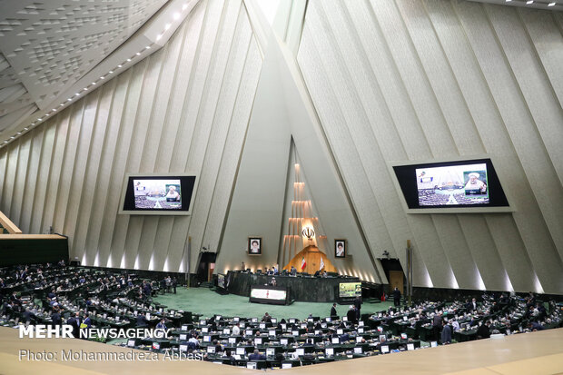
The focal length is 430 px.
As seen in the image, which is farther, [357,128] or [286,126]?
[286,126]

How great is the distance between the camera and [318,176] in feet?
77.7

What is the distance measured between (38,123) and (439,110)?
2559 centimetres

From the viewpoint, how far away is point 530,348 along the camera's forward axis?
192cm

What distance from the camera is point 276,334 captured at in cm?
1190

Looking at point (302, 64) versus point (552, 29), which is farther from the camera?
point (302, 64)

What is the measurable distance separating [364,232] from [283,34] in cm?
1124

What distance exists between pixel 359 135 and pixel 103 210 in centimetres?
1733

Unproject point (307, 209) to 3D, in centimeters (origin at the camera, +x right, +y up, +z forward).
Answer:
(161, -135, 2644)

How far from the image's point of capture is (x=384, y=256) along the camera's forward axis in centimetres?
2189

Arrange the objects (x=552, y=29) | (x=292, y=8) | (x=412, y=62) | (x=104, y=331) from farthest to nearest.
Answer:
(x=292, y=8), (x=412, y=62), (x=552, y=29), (x=104, y=331)

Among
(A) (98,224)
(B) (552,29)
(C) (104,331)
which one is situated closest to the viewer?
(C) (104,331)

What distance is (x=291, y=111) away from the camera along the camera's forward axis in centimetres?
2372

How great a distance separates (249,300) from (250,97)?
10797mm

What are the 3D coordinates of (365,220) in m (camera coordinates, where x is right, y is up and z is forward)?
(4.32, -1.68, 21.89)

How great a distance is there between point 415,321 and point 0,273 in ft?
71.3

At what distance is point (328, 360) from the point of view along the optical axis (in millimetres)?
8844

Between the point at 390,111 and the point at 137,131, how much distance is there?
15.2 metres

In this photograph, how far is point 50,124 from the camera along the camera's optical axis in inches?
1127

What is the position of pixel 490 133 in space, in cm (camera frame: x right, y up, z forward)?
(843, 219, 1714)

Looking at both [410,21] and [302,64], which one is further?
[302,64]

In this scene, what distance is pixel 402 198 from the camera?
2002cm

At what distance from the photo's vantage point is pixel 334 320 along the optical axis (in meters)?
14.5
